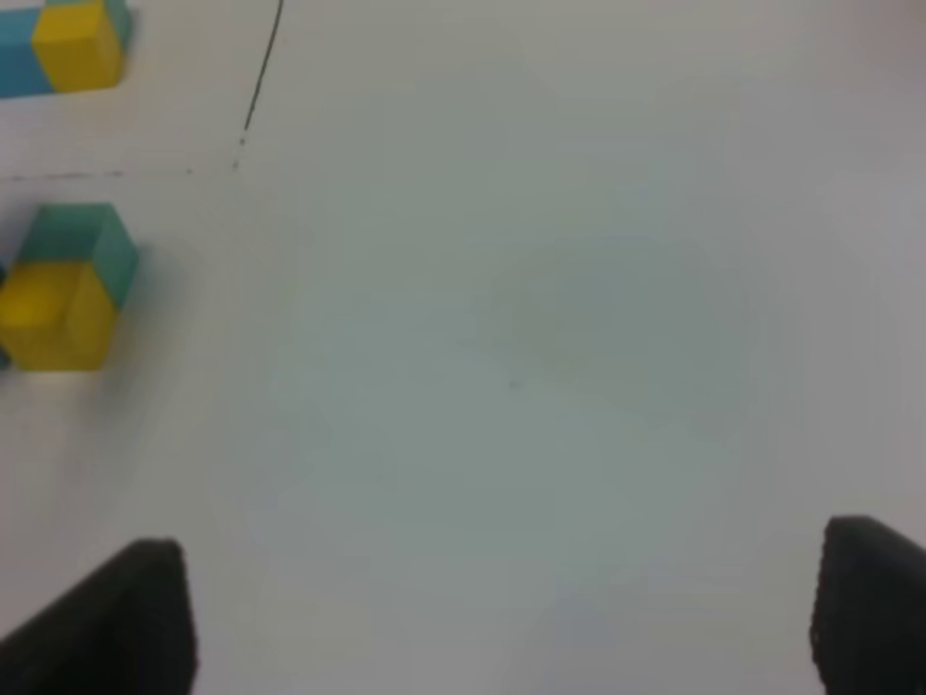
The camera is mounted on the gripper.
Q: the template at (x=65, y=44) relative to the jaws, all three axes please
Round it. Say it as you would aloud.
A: Twenty-one centimetres left; five centimetres up; thirty-eight centimetres forward
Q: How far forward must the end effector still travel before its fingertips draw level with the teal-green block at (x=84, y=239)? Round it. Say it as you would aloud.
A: Twenty-six centimetres
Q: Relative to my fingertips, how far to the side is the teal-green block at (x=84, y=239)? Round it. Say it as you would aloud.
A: Sixteen centimetres left
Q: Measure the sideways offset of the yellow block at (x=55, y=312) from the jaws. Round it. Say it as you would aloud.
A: Sixteen centimetres left
